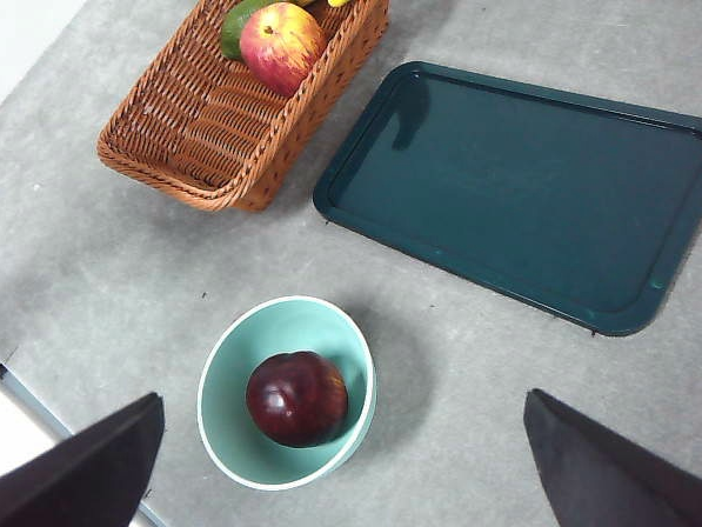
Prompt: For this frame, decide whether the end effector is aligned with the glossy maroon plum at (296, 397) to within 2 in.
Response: no

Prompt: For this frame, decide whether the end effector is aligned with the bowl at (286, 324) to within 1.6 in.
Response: no

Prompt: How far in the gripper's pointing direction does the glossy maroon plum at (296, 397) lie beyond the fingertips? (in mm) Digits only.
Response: 165

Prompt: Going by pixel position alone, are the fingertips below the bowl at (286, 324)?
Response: yes

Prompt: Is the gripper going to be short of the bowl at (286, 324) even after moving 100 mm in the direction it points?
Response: yes

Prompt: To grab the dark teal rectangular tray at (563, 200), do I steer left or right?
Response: right

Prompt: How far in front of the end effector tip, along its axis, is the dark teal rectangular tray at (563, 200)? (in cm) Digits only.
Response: 25.7

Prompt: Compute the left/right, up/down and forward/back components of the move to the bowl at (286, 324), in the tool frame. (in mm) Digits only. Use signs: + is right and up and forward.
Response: (-40, -86, 221)

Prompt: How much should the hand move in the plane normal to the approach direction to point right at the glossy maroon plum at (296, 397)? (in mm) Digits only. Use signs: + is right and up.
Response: (-29, -107)

